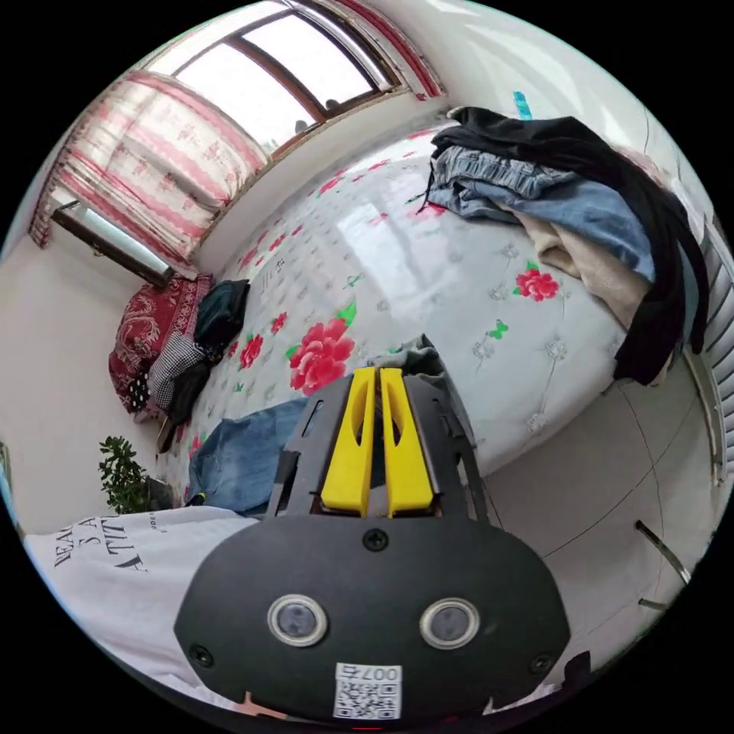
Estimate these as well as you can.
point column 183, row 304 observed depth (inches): 68.8
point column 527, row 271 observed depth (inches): 17.2
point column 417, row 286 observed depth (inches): 23.4
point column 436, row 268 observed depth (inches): 22.9
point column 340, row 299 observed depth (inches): 29.6
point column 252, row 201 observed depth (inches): 67.2
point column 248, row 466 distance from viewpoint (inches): 25.9
